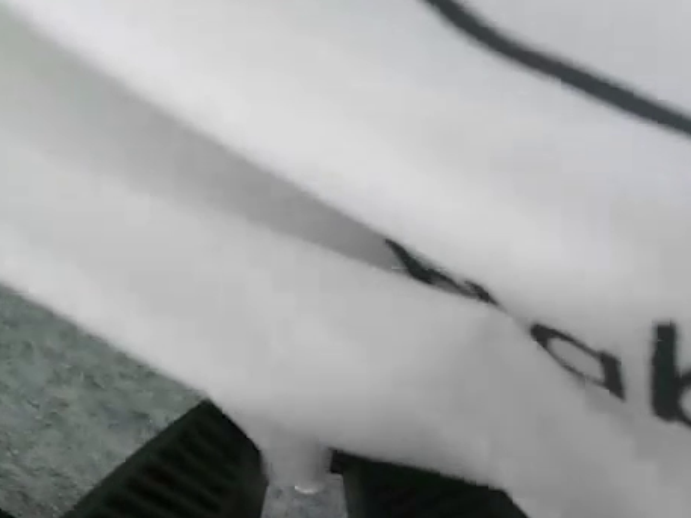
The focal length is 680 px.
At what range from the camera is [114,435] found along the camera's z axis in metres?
0.168

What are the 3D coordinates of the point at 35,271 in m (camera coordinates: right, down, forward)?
(-0.052, 0.002, 0.117)

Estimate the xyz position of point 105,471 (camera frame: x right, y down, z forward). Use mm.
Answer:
(-64, 57, 184)

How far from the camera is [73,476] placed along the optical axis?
0.625 feet

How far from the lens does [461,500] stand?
0.093 metres

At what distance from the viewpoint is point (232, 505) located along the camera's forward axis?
0.094 metres

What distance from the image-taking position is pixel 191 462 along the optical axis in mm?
99

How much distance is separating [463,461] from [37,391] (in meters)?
0.107

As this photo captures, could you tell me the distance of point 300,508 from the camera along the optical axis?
0.552 feet

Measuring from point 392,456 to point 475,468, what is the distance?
0.014 metres

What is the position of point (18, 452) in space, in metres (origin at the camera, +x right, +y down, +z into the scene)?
(-0.090, 0.053, 0.190)

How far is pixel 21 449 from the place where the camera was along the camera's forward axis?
7.38 inches

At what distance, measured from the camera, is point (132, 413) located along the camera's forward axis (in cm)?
15.8

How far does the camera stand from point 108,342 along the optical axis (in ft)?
0.461
